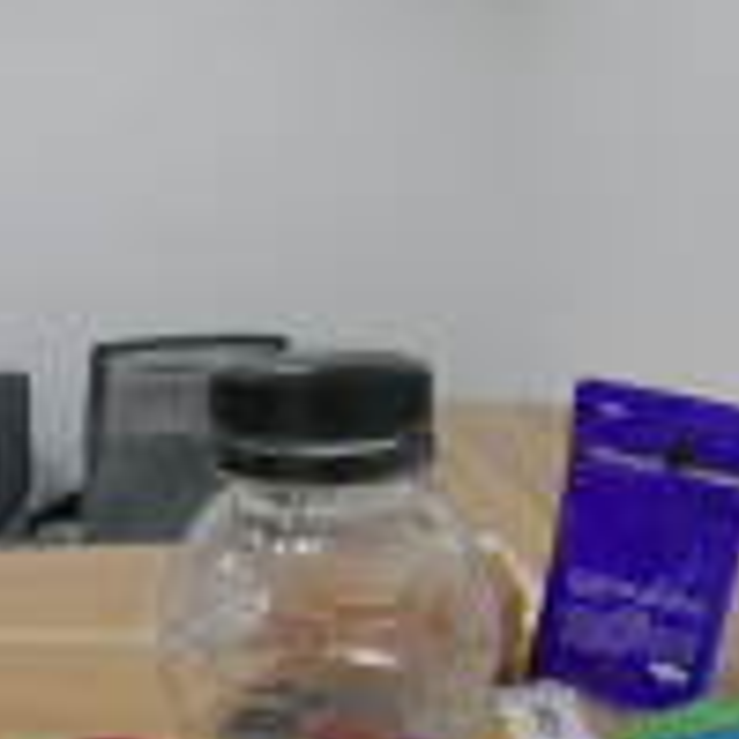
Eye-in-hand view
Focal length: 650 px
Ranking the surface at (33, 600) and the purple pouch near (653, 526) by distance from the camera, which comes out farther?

surface at (33, 600)

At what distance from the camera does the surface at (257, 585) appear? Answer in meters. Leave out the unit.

0.091

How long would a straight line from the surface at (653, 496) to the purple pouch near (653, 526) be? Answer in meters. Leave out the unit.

0.018

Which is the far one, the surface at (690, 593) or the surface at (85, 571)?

surface at (85, 571)

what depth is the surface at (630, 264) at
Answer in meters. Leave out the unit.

1.188

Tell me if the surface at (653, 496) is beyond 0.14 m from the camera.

Yes.

